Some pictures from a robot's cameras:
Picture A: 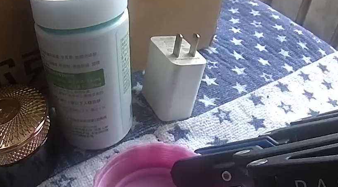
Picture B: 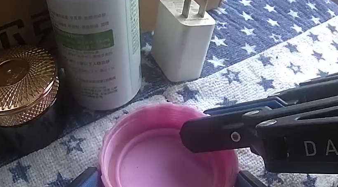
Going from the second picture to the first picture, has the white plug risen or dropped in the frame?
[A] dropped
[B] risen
A
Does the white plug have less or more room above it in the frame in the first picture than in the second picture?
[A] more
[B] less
A
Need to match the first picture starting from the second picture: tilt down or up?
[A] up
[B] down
A
